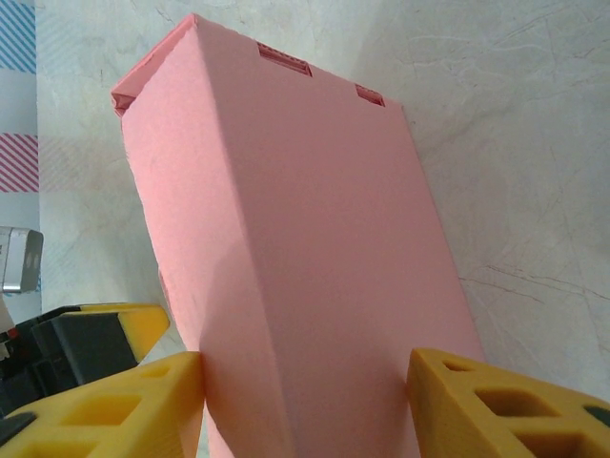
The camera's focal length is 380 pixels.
Input: What's the depth of the point at (208, 257) in this frame? Answer in cm. Just the number.
Output: 8
Input: how much farther is the point at (18, 340) compared to the paper box located at (315, 239)
Answer in cm. Just the number.
Output: 14
Input: The point at (18, 340) is how far from the point at (319, 267)? Answer in cm. Just the number.
Output: 23
Input: distance camera the point at (30, 313)
Answer in cm. Just the number.
Output: 63
